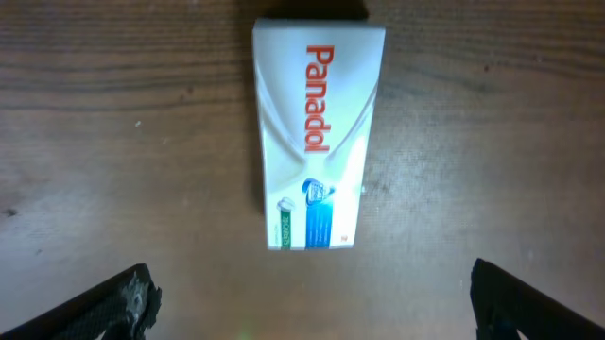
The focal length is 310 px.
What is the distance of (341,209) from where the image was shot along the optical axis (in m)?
0.165

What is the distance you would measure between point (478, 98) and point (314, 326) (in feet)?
0.734

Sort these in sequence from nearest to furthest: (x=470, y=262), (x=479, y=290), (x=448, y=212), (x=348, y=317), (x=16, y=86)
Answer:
1. (x=479, y=290)
2. (x=16, y=86)
3. (x=448, y=212)
4. (x=470, y=262)
5. (x=348, y=317)

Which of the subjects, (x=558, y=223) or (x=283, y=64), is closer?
(x=283, y=64)

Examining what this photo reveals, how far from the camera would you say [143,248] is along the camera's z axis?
21.0cm

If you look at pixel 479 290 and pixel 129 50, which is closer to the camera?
pixel 479 290

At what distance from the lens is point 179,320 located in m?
0.256

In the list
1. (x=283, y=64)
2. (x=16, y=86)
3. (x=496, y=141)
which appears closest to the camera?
(x=283, y=64)

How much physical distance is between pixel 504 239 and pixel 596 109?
0.100 metres

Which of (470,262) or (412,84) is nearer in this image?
(412,84)

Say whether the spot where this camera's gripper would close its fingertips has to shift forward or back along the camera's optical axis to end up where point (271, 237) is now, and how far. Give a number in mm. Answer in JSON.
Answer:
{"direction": "forward", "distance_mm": 79}

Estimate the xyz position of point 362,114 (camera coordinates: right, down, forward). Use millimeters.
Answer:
(28, -24, 137)

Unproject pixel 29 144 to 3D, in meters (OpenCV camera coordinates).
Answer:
(-0.146, -0.014, 0.164)

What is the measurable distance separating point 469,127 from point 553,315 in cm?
12.5

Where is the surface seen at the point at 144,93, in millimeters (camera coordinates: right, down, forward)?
(-77, -38, 152)

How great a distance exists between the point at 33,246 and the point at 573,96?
0.339 metres

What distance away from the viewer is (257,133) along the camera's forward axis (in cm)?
16.6

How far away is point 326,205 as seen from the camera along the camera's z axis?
0.534 feet

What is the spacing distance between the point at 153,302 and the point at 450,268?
21.6 cm

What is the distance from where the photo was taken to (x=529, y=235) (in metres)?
0.218

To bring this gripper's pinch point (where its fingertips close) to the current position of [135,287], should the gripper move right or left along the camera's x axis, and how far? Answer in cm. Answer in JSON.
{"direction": "left", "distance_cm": 4.5}

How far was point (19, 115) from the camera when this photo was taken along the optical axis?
15.5 cm

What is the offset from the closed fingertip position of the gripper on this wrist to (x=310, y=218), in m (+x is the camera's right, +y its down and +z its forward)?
(0.006, -0.008, 0.072)

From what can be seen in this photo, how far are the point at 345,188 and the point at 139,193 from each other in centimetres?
12.3

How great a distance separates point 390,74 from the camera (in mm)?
151

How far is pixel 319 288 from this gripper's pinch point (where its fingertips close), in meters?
0.158

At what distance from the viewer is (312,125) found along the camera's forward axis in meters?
0.138
